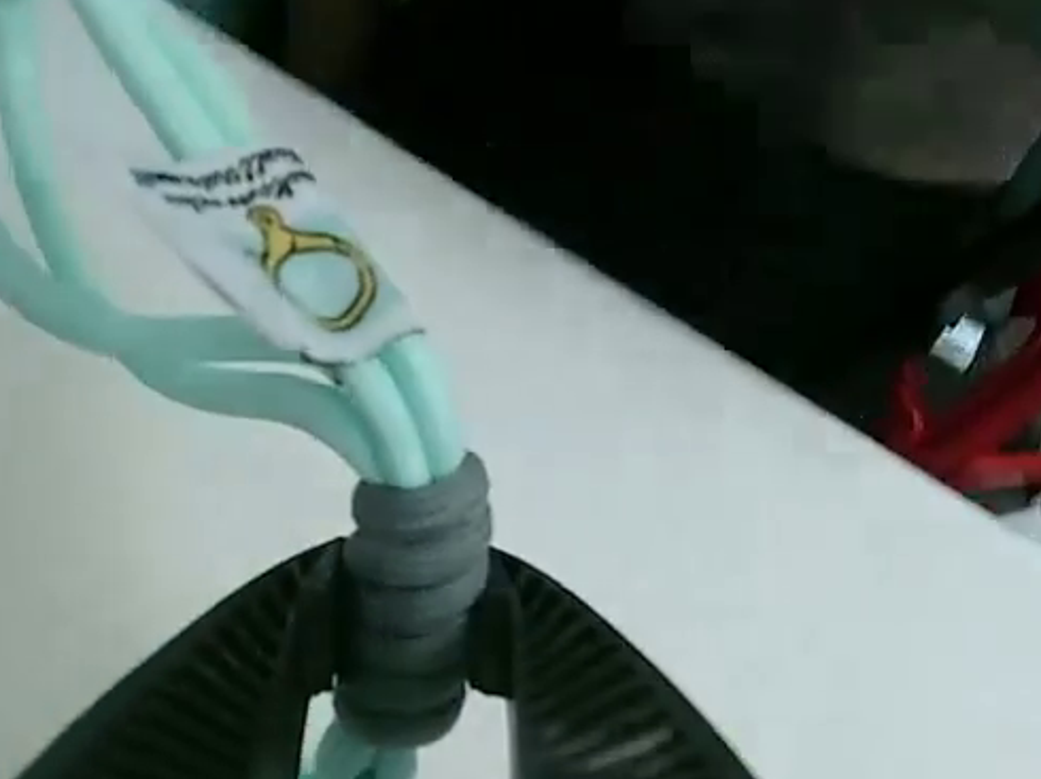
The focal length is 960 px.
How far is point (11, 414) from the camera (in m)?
0.362
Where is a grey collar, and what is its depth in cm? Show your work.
Pixel: (415, 516)
Opposite edges: (348, 596), (474, 602)
Size in the image = √((474 − 348)² + (602 − 596)²) = 126 px
Physical size ≈ 1.7 cm
Distance from the camera = focal length × physical size ÷ size in the image = 960 × 1.7 ÷ 126 = 13.0 cm
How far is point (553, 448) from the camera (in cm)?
41.0
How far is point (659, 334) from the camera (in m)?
0.443
